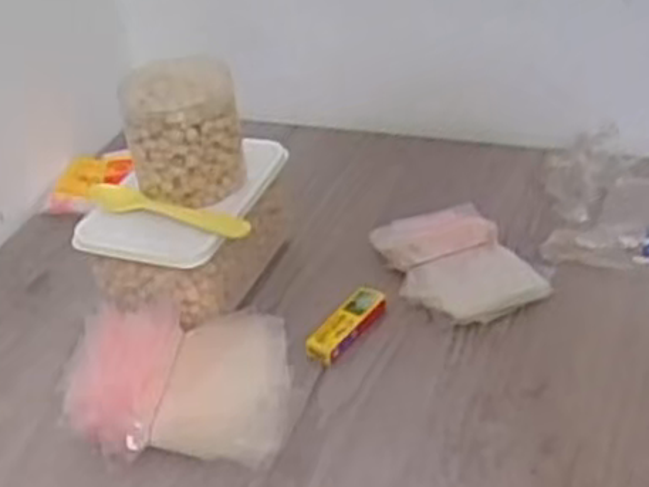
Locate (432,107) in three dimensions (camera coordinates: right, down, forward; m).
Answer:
(0.114, -0.145, 1.077)

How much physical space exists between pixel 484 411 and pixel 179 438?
0.23 metres

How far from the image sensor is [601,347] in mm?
829

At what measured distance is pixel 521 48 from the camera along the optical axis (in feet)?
3.39

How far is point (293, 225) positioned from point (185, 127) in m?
0.21

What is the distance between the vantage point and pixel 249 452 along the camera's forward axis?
73.1cm

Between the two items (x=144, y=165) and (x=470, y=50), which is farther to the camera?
(x=470, y=50)

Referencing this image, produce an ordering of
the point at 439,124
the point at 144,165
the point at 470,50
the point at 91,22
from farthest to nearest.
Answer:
the point at 439,124 → the point at 470,50 → the point at 144,165 → the point at 91,22

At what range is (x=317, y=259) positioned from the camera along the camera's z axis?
3.224ft

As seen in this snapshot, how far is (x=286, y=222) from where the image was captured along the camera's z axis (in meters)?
0.99

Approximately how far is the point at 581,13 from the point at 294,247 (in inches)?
14.85

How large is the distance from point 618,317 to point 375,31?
0.32 meters

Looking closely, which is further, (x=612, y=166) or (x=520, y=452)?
(x=612, y=166)

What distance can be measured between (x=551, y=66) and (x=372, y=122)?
198 millimetres

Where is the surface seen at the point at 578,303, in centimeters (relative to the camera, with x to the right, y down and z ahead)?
(21.9, 5.2, 87.8)

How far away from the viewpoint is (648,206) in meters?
0.99

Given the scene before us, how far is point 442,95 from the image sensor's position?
1.06 meters

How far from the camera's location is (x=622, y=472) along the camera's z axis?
71.8 cm

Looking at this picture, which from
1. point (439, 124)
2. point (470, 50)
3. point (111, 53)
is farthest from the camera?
point (439, 124)

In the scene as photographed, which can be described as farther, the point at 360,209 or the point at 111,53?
the point at 360,209

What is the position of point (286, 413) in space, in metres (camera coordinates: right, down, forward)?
(-0.029, 0.129, 0.756)

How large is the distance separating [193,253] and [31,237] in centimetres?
29.9

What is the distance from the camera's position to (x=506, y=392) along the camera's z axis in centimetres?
78.7
